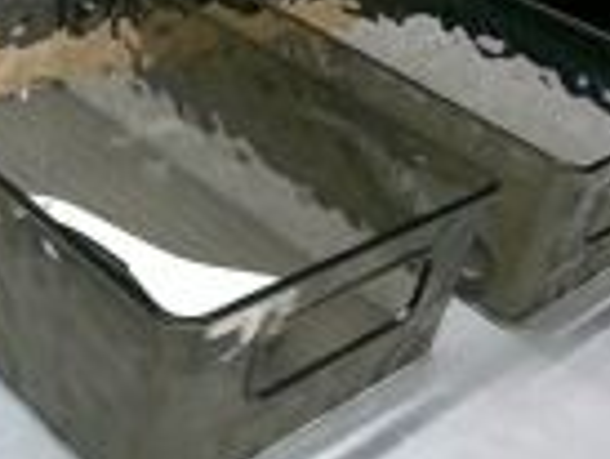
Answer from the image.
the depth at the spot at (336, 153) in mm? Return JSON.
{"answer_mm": 388}
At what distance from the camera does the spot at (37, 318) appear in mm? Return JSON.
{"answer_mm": 283}
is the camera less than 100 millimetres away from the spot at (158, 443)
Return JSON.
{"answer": false}
